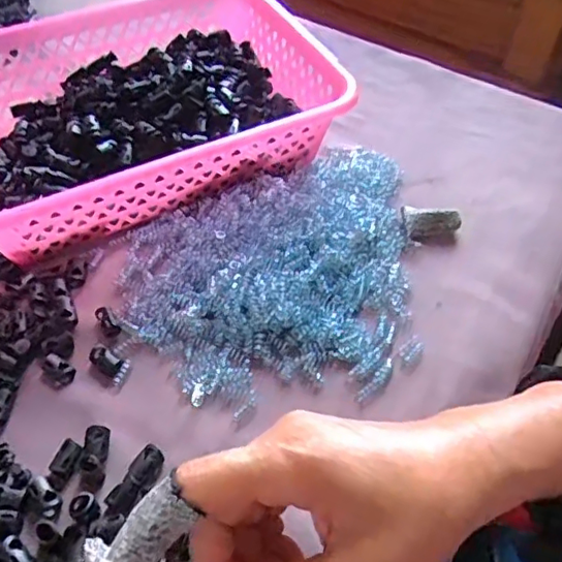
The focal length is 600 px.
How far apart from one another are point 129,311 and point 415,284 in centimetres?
20.1

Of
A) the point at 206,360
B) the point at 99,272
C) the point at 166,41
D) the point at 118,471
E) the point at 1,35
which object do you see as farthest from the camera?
the point at 166,41

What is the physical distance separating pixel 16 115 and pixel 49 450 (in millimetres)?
309

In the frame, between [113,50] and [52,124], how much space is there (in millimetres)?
100

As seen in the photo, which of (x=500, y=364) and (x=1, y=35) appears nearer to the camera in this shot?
(x=500, y=364)

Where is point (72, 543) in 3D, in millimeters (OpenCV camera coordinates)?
(-108, 136, 312)

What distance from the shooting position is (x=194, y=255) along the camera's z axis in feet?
1.393

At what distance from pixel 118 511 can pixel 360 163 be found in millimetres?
313

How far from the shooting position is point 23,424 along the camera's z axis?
354 millimetres

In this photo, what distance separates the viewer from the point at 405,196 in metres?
0.505

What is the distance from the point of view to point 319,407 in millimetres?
374

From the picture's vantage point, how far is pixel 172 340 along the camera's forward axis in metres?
0.392

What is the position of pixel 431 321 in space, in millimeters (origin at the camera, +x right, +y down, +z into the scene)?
(103, 28, 415)

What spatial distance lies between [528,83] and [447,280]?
1104 mm

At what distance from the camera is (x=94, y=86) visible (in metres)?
0.492

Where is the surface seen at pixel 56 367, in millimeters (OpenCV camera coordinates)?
(-140, 54, 373)

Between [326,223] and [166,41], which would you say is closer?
[326,223]

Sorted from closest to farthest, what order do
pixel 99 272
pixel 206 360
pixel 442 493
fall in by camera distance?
pixel 442 493, pixel 206 360, pixel 99 272

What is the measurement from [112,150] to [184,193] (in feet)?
0.237

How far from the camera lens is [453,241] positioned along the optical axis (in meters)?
0.462

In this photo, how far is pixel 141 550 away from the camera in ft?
0.737

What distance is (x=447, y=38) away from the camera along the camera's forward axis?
135.0cm

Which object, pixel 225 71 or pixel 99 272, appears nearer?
pixel 99 272
